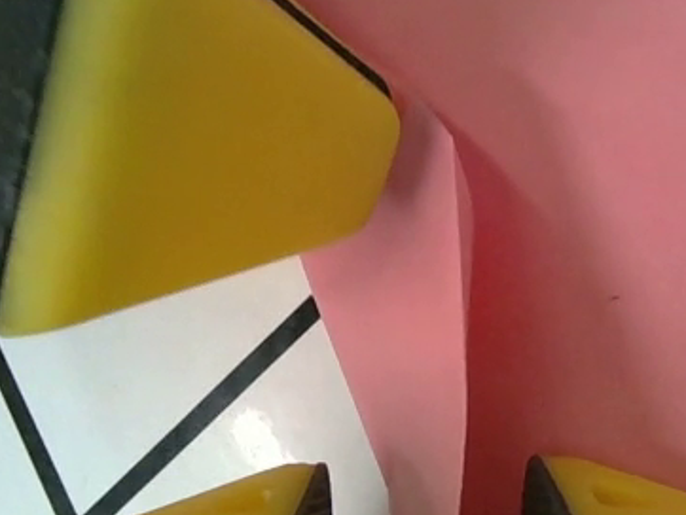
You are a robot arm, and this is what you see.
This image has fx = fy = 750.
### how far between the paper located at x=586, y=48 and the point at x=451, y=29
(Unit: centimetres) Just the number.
2.1

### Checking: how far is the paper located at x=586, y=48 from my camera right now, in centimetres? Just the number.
10.2

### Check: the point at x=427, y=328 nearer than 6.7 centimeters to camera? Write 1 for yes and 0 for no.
0

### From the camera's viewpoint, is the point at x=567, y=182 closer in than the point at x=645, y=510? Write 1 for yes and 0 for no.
0

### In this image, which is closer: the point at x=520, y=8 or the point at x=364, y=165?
point at x=364, y=165

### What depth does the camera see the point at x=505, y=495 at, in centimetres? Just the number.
9.7

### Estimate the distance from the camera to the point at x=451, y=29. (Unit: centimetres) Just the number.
11.3

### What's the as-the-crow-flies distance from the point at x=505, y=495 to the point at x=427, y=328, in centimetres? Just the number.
2.5

